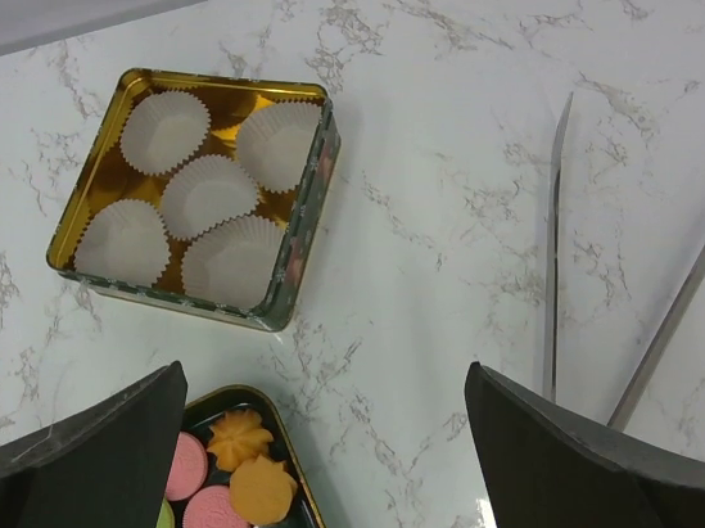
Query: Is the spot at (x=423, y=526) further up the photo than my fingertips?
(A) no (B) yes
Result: (A)
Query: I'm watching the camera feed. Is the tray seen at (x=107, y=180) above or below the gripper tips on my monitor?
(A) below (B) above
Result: (B)
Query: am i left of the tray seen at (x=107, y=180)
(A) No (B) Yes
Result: (A)
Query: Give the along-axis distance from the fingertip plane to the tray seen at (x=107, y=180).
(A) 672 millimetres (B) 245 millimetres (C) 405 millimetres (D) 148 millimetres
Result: (B)
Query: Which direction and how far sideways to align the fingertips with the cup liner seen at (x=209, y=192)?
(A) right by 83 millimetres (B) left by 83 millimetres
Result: (B)
